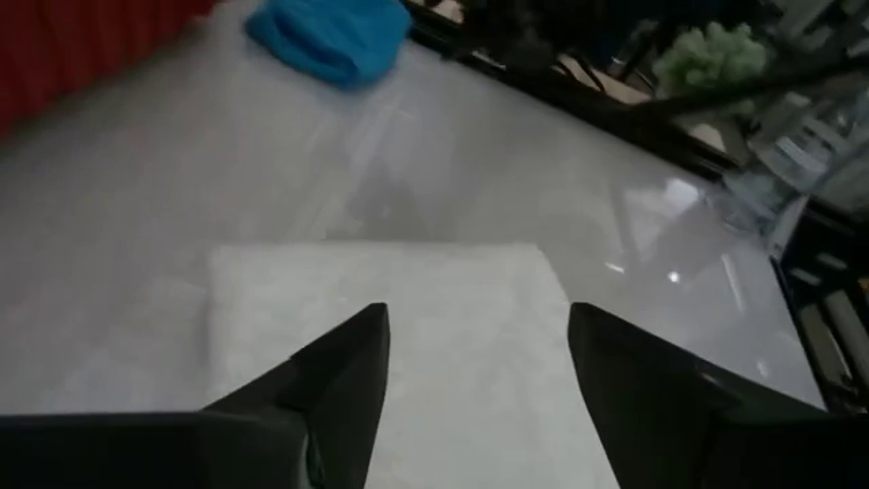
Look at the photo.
For the fingertips to be even with the blue fabric at (336, 38), the arm must advance 405 mm.
In the plane at right angles to the fingers, the tool must move to align with the blue fabric at (336, 38) by 118 mm left and 106 mm up.
